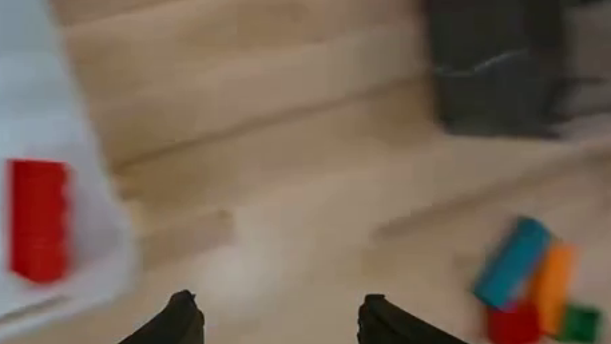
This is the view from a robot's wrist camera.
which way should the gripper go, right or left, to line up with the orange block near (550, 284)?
right
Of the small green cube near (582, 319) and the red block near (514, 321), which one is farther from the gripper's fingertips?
small green cube
